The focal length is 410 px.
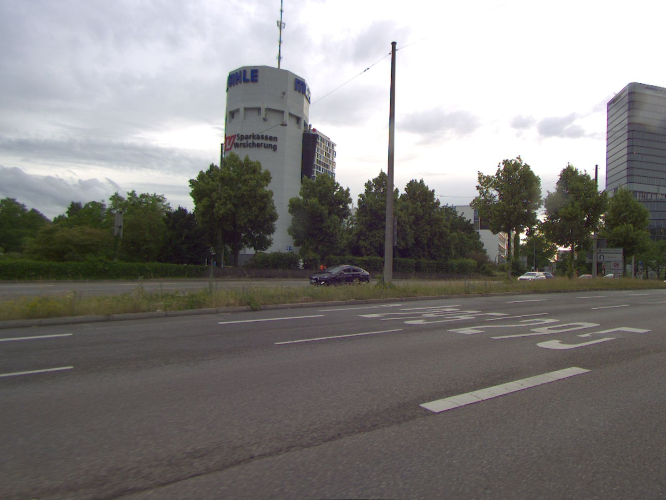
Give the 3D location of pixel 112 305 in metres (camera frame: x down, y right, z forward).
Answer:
(1.46, -6.05, 11.66)

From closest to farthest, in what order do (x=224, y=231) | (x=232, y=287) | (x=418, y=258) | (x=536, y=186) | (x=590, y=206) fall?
(x=232, y=287) < (x=536, y=186) < (x=590, y=206) < (x=224, y=231) < (x=418, y=258)

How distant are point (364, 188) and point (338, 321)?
4374 cm

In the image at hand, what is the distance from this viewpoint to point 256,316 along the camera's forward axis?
11.3 meters

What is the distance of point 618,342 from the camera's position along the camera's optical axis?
7.34 metres

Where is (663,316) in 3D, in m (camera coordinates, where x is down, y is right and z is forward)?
(1.90, 9.86, 11.62)

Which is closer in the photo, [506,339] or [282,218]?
[506,339]

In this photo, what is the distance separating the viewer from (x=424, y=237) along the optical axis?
55485mm

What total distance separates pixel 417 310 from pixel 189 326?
6974 millimetres

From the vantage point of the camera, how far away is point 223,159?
38288 millimetres

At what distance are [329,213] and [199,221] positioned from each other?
13470 millimetres

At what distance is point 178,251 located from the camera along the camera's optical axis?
1310 inches

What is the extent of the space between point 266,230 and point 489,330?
31.8 m

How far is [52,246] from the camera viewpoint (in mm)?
28739

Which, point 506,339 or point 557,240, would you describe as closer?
point 506,339

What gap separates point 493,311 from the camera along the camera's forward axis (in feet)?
41.4

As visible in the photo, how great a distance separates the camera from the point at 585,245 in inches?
1334

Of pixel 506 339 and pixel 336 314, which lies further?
pixel 336 314

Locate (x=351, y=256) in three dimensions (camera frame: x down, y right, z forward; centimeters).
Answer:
(73, 212, 4533)

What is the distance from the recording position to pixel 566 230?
32255 mm

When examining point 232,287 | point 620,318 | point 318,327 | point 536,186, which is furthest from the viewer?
point 536,186

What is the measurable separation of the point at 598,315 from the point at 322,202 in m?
34.2

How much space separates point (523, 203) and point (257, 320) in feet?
69.5
